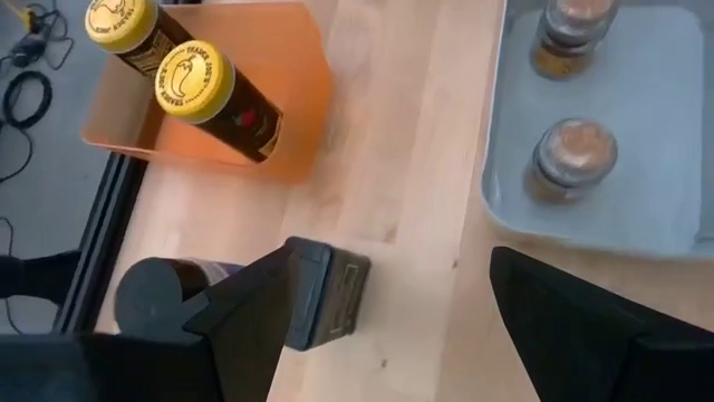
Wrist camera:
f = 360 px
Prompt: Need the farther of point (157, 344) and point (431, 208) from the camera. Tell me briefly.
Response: Point (431, 208), by depth.

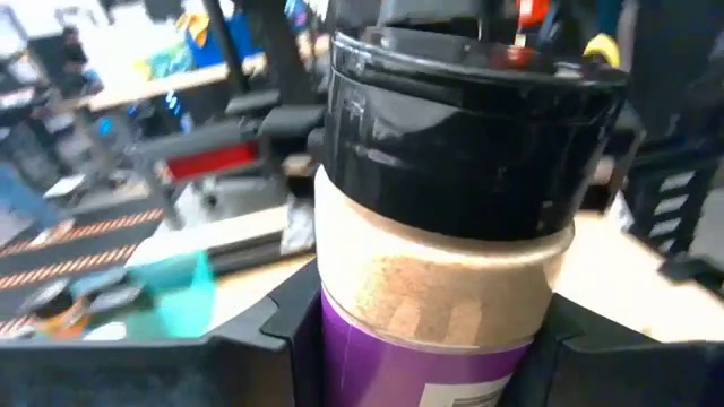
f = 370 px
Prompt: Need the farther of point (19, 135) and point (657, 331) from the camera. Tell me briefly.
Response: Point (19, 135), by depth.

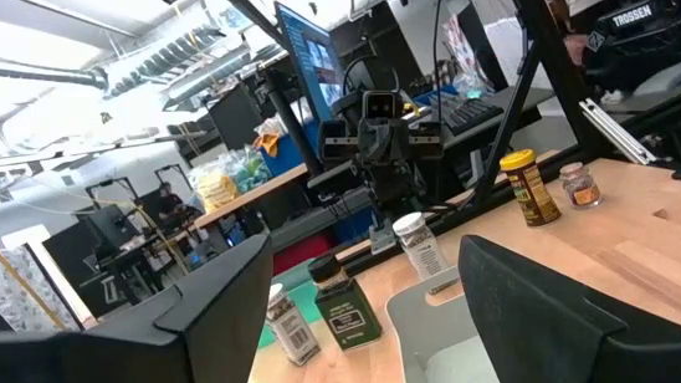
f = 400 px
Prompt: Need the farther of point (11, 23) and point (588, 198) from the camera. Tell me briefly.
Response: Point (11, 23), by depth.

